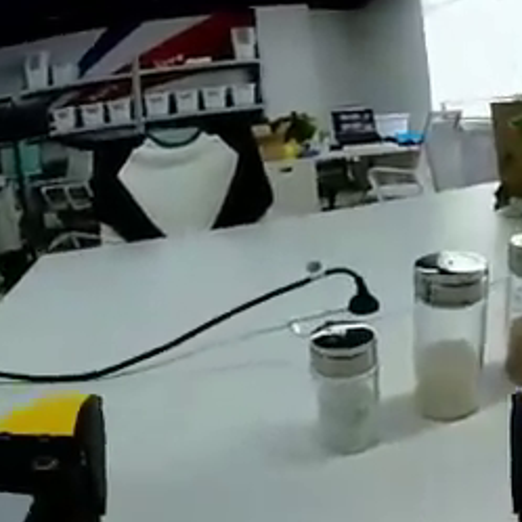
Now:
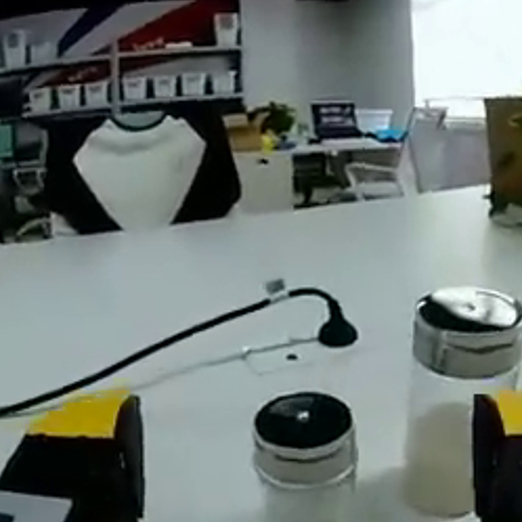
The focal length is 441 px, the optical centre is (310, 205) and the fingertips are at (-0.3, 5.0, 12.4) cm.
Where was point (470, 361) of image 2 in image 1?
[450, 292]
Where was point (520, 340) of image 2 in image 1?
[487, 283]
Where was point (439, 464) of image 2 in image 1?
[439, 376]
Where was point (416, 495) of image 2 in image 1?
[425, 405]
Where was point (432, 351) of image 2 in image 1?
[426, 289]
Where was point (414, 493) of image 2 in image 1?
[424, 404]
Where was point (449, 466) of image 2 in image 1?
[446, 378]
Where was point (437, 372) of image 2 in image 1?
[428, 302]
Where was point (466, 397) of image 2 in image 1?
[460, 336]
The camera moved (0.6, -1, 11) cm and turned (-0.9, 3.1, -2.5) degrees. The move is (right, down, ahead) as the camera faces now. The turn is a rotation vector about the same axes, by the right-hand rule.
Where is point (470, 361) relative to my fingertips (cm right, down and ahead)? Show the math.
Match in image 1: (450, 292)
Lens distortion: too large to triangulate
Estimated depth ≈ 17.3 cm
Right of the camera ≈ 6.9 cm
Down from the camera ≈ 6.8 cm
From the fingertips = (right, down, depth) - fingertips = (6.9, 6.8, 17.3) - (-0.3, 5.0, 12.4) = (7.2, 1.8, 4.9) cm
Between the fingers? no
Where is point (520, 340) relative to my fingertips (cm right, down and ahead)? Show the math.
Match in image 1: (487, 283)
Lens distortion: too large to triangulate
Estimated depth ≈ 17.9 cm
Right of the camera ≈ 9.6 cm
Down from the camera ≈ 6.2 cm
From the fingertips = (right, down, depth) - fingertips = (9.6, 6.2, 17.9) - (-0.3, 5.0, 12.4) = (9.9, 1.2, 5.5) cm
Between the fingers? no
